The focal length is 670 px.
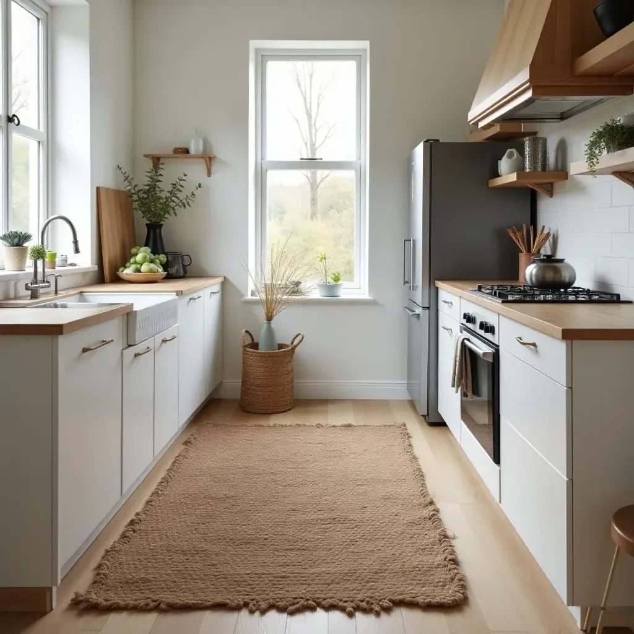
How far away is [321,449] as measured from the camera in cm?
366

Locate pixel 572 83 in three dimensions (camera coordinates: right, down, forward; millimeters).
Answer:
(975, -892, 2570)

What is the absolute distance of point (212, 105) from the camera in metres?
4.71

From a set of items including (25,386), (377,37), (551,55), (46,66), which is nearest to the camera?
(25,386)

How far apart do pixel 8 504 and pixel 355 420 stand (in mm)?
2587

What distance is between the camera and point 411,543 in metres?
2.47

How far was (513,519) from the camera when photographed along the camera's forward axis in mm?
2387

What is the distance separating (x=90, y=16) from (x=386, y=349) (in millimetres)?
2826

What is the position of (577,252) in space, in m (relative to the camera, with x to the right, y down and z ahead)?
(1.31, -0.32, 3.37)

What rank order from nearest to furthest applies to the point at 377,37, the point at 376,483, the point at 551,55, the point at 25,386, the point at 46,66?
the point at 25,386 < the point at 551,55 < the point at 376,483 < the point at 46,66 < the point at 377,37

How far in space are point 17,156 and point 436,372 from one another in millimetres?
2655

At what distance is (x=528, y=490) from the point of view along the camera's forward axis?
2195mm

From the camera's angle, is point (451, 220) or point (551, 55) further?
point (451, 220)

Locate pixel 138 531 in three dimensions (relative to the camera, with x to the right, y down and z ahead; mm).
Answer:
(-682, 822, 2578)

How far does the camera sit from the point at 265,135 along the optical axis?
4.97 m

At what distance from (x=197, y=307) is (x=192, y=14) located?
214 centimetres

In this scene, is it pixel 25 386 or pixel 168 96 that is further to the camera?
pixel 168 96

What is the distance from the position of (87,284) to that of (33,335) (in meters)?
2.04

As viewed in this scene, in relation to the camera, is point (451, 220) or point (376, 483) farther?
point (451, 220)

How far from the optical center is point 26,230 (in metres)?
3.63

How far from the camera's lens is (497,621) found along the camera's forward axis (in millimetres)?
1969

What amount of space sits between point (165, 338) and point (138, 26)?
263 cm

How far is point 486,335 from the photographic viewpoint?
2.83 m
